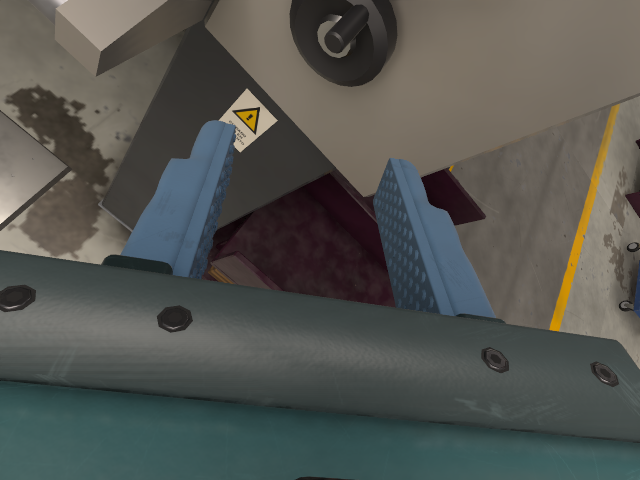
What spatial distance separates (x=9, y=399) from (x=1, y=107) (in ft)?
5.41

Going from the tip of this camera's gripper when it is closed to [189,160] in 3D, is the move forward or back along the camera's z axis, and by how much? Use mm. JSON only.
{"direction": "back", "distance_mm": 36}

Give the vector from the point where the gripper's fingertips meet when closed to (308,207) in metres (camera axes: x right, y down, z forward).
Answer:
(-0.030, -0.070, 1.090)

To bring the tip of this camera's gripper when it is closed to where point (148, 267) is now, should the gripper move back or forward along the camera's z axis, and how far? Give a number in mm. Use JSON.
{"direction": "back", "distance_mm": 73}

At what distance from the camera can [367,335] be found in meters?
0.07

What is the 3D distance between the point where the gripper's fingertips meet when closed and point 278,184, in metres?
0.59

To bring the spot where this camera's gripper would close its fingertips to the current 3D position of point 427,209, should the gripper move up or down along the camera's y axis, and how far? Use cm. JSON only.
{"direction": "down", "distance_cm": 1.8}

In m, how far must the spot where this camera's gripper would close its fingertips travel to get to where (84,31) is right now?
0.23

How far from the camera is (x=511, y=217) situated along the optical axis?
2.76 metres

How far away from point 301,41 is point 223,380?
35.1 cm

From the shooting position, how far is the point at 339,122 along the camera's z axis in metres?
0.45

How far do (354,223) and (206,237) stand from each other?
1.16 metres

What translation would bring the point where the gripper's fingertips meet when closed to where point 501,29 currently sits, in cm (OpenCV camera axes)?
(13.4, -12.4, 14.7)

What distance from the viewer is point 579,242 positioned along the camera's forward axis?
10.572 ft

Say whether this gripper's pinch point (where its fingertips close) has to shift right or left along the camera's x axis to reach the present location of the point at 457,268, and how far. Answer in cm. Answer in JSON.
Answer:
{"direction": "right", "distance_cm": 3.9}

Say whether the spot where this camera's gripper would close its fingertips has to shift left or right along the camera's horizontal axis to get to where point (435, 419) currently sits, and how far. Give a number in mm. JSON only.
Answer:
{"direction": "right", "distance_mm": 20}

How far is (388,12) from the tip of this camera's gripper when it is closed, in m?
0.22

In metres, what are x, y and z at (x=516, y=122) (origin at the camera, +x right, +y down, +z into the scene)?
(0.164, -0.098, 0.346)

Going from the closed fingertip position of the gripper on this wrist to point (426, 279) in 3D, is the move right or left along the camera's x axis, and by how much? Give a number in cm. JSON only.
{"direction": "right", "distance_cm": 3.0}

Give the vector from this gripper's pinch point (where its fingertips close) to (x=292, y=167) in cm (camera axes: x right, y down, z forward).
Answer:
(-4.0, -9.0, 51.8)
